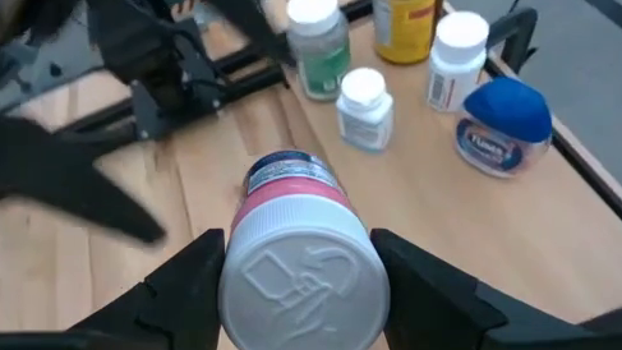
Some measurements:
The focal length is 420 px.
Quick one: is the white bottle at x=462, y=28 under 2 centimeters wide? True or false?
false
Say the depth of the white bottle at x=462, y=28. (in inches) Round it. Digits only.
15
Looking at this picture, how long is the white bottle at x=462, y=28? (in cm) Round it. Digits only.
10
